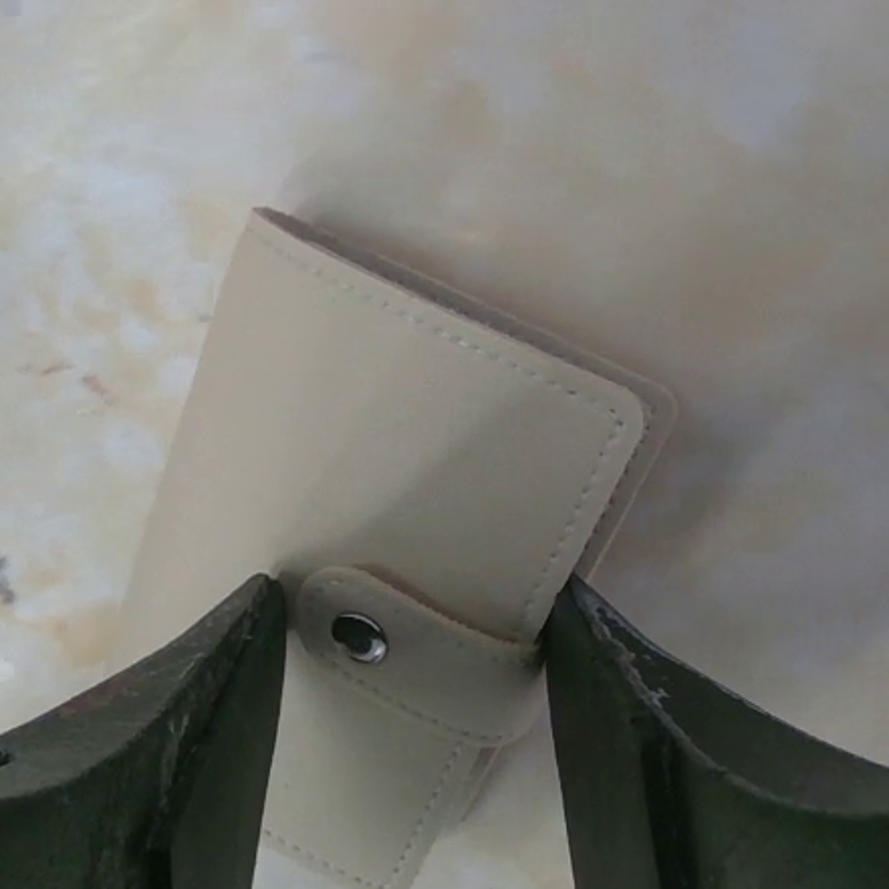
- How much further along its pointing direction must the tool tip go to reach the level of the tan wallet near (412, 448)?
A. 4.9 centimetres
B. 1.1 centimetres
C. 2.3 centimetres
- B
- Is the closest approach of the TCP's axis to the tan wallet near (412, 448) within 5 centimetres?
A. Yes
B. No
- A
